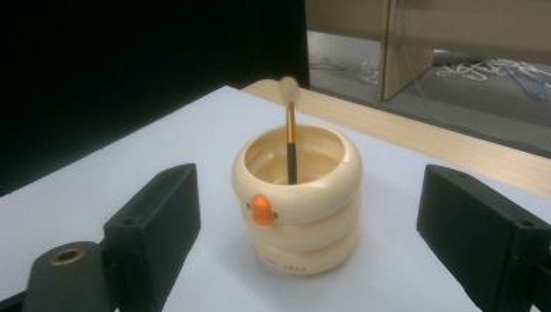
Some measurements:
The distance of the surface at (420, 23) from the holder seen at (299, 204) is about 1651 millimeters.
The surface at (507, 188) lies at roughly 315 millimeters from the camera.
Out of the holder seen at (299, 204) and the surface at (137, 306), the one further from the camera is the holder seen at (299, 204).
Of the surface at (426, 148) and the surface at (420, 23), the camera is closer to the surface at (426, 148).
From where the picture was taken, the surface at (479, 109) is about 1704 millimeters away.
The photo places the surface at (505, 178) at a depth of 356 millimeters.
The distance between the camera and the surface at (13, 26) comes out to 604 millimeters.
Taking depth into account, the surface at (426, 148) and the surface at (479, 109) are 1601 millimeters apart.
